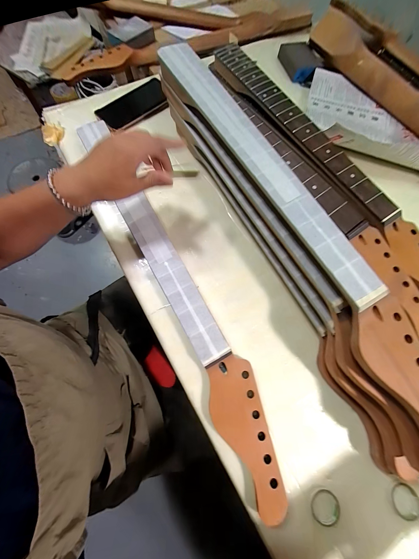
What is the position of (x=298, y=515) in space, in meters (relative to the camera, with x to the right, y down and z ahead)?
(0.107, 0.282, 0.243)

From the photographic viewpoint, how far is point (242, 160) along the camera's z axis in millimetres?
270

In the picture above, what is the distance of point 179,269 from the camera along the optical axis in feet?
1.004

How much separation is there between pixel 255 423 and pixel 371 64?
0.682 metres

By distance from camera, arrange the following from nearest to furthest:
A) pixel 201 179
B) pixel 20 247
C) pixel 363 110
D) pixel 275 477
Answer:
1. pixel 275 477
2. pixel 20 247
3. pixel 201 179
4. pixel 363 110

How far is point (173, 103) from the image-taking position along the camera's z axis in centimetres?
37.3

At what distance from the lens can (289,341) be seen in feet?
0.997

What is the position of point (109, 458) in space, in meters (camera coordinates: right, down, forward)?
(-0.159, 0.286, 0.324)

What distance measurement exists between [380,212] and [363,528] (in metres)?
0.418

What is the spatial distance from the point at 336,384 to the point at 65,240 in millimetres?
1407

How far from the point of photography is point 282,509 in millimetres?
234

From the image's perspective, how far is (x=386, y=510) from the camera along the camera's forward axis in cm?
24.7

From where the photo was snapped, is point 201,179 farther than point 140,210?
Yes

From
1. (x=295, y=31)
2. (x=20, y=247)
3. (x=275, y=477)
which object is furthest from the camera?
(x=295, y=31)

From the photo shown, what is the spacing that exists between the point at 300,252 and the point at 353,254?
0.056 metres

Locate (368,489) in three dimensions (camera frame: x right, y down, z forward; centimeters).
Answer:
(19.7, 26.1, 25.3)

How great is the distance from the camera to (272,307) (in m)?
0.318

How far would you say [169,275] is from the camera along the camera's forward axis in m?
0.301

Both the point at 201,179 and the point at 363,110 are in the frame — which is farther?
the point at 363,110

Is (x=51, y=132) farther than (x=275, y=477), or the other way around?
(x=51, y=132)

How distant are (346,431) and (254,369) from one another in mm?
141

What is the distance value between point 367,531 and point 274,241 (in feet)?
1.207

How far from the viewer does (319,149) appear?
0.353 meters
